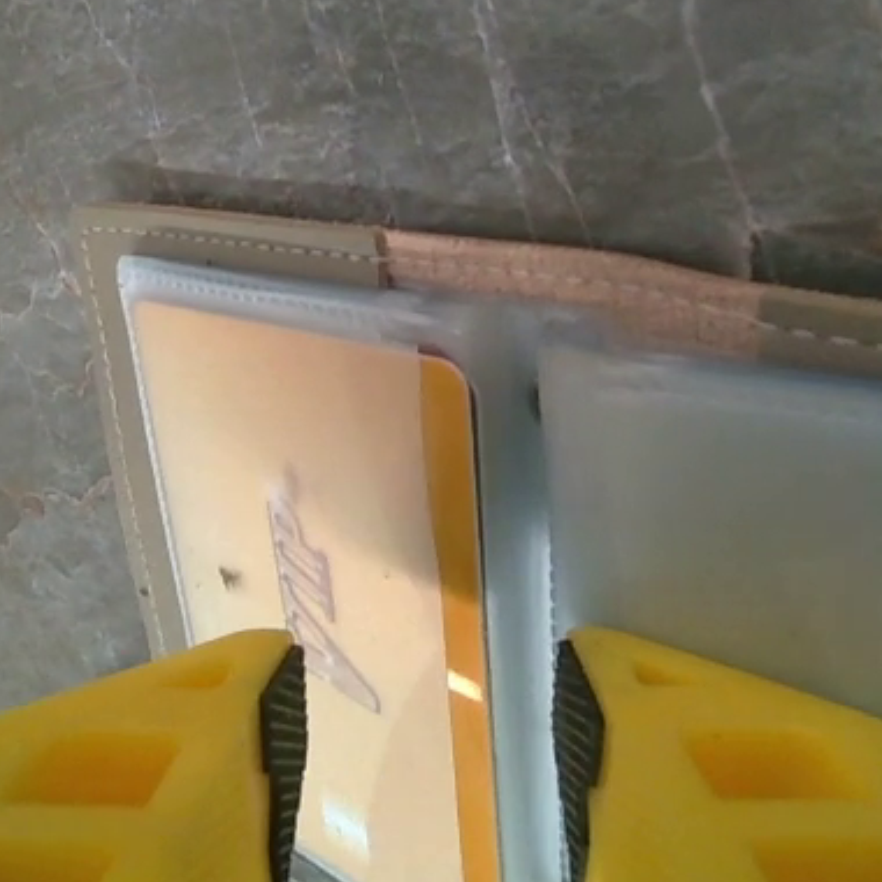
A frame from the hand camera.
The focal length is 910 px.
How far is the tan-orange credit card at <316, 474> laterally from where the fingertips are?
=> 0.014 m to the left
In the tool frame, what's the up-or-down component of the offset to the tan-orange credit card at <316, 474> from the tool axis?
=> 0.009 m up
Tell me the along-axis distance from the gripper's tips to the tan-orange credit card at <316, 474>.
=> Approximately 0.021 m
